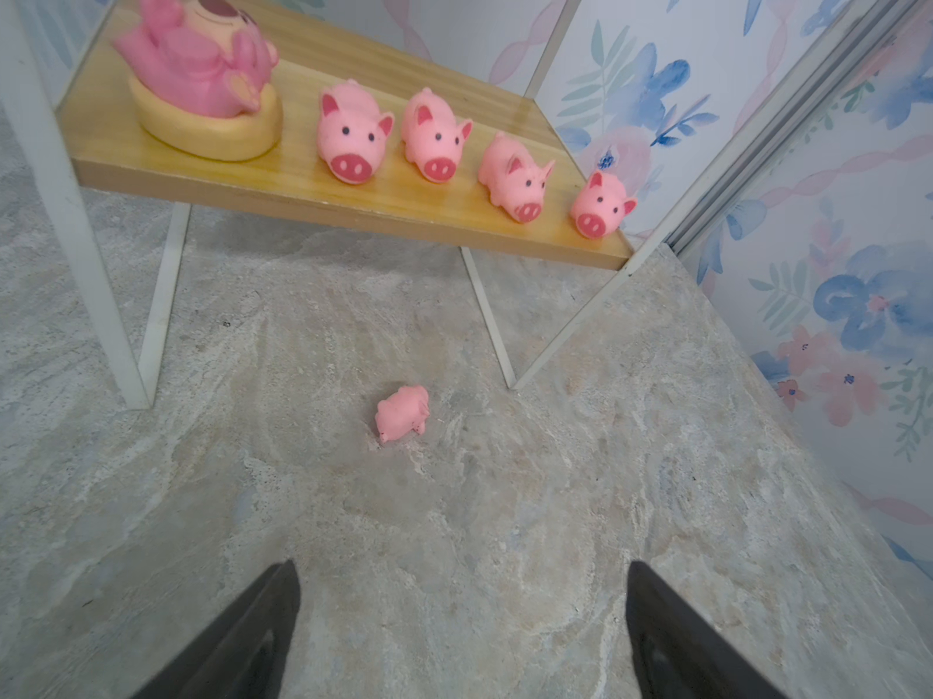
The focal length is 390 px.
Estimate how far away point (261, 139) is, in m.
0.166
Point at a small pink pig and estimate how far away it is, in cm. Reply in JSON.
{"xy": [353, 132], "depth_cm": 17.0}
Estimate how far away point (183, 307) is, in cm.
29.5
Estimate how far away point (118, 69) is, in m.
0.167
